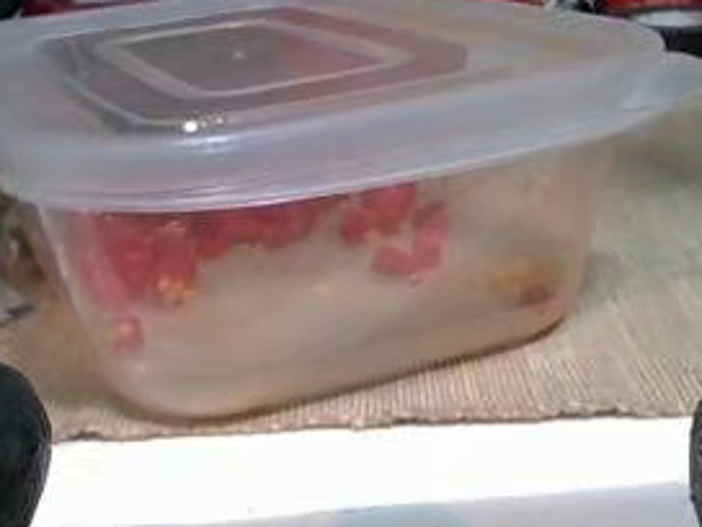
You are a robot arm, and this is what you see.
Q: Tell me the distance between the camera and point (685, 308).
A. 9.3 in B. 14.0 in
A: A
Q: Does the camera see point (318, 298) at a greater distance than point (661, 244)?
A. No B. Yes
A: A
Q: What depth does the camera see point (331, 510) at?
A. 4.6 in B. 7.1 in
A: B
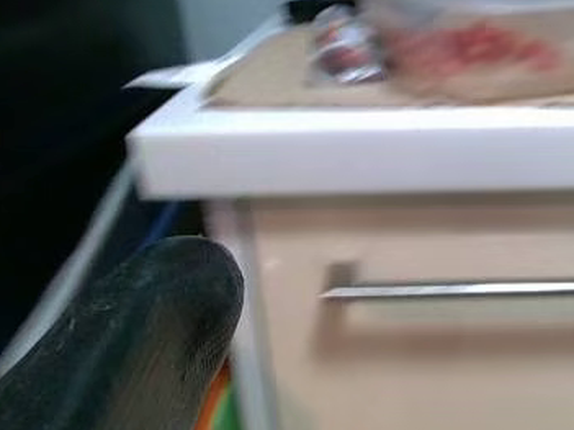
Q: Tell me the distance between the camera and the drawer handle at (489, 290).
A. 13.7 in B. 8.6 in
A: A
Q: Does the camera see point (443, 190) at a greater distance than point (200, 357)?
A. No B. Yes
A: B
Q: What depth does the camera see point (97, 401) at?
A. 3.7 in B. 2.5 in C. 5.4 in D. 1.7 in
A: B
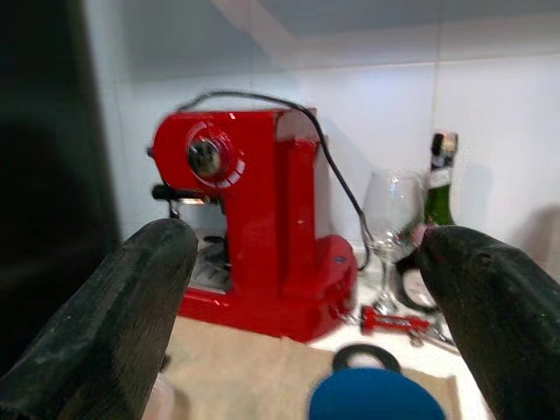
Q: Tell me the distance between the camera and the dark bottle at (440, 188).
A. 18.1 in B. 4.4 in C. 7.0 in D. 11.2 in
A: A
Q: Does the camera see point (254, 211) at a greater distance than point (466, 172)?
A. Yes B. No
A: B
Q: What depth does the camera see point (458, 64) at?
A. 12.5 in B. 19.4 in
A: B
